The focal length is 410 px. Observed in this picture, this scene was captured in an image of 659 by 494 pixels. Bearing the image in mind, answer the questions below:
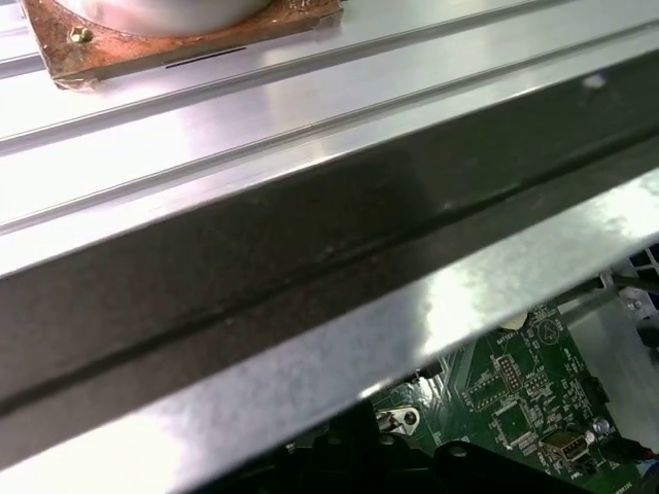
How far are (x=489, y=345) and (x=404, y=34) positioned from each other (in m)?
0.182

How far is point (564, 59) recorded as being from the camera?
0.260 meters

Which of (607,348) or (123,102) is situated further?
(607,348)

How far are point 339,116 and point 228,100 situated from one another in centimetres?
5.9

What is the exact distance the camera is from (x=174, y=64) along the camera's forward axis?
0.210 meters

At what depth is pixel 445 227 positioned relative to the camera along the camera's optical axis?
3.5 cm

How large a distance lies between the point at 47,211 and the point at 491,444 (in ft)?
0.748

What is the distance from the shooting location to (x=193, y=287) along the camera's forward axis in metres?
0.029

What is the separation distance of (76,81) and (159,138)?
47 mm

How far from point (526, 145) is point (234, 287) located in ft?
0.097

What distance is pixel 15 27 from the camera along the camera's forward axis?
200mm

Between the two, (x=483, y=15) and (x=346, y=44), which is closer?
(x=346, y=44)

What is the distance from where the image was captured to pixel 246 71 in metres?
0.216

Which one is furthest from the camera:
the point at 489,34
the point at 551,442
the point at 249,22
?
the point at 489,34

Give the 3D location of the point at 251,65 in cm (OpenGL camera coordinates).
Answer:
(-4.0, 10.0, -21.8)

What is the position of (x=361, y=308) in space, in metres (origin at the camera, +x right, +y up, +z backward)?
(0.003, -0.005, -0.032)

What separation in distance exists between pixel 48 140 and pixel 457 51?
22.7cm

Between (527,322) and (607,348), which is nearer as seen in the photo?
(527,322)

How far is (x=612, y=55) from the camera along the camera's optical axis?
0.268m

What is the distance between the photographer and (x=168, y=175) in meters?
0.196

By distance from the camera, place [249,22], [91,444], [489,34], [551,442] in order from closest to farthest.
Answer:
[91,444] → [551,442] → [249,22] → [489,34]

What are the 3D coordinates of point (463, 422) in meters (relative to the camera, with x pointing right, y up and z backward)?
(0.062, -0.078, -0.185)

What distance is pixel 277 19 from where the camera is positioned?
219mm
